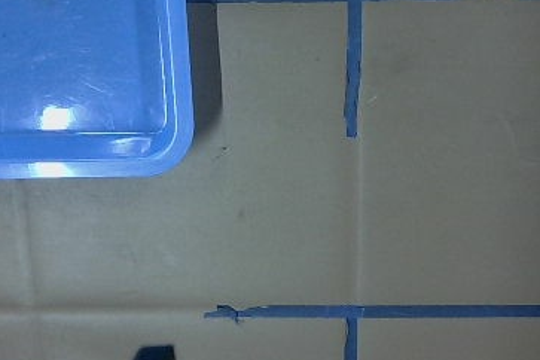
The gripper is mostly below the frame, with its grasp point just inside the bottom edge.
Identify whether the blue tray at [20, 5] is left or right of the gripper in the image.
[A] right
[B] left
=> B
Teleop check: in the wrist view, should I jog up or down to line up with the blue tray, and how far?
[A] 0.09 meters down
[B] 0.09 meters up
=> B
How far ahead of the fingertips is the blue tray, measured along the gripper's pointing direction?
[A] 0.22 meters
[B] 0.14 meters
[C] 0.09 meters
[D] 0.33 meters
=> D
